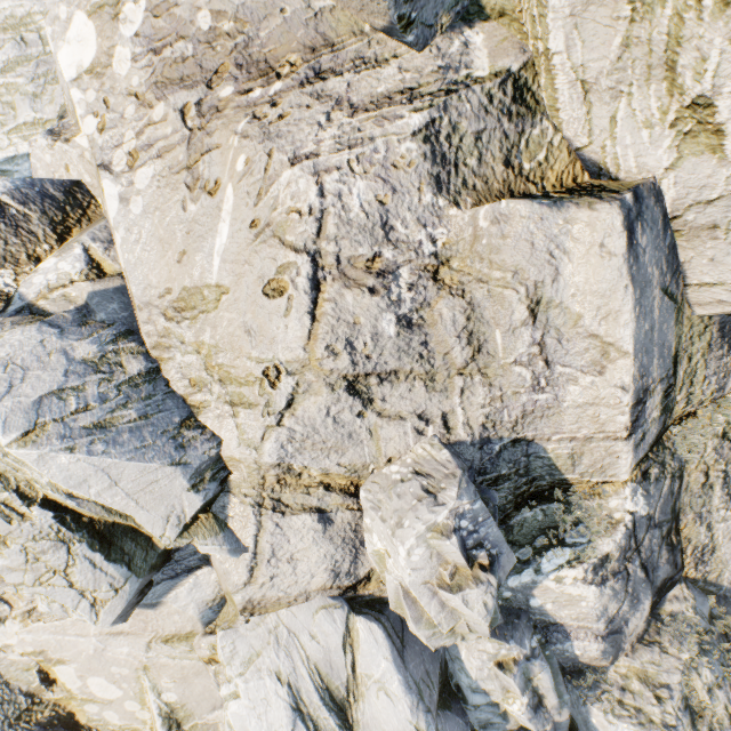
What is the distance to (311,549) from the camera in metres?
7.38

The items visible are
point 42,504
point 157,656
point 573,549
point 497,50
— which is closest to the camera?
point 497,50

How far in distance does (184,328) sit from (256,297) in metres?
1.62

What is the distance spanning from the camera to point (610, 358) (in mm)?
6266

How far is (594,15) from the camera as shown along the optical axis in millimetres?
4660

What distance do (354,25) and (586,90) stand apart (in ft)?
12.0

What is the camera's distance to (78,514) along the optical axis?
21.8 feet

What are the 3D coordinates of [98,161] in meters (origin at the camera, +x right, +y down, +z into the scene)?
(-4.75, -3.63, 6.51)

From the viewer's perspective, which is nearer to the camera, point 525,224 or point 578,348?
point 525,224

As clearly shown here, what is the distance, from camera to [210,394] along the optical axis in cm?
681

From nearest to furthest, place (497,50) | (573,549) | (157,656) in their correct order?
1. (497,50)
2. (573,549)
3. (157,656)

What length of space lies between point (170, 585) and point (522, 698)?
25.9 ft

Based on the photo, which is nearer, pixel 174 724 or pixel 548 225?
pixel 548 225

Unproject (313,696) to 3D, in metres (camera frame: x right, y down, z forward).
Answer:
(-1.07, 6.82, 7.54)

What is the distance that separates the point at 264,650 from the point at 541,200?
1008cm

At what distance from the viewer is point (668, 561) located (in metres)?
8.87

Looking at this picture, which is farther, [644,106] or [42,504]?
[42,504]

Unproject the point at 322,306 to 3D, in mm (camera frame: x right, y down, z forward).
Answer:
(-719, -987, 6133)

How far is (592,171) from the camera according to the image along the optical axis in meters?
6.06

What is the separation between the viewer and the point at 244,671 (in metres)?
7.70

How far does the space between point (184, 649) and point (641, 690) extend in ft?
34.6

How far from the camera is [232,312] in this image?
639 cm

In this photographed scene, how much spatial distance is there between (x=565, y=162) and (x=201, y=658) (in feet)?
40.8
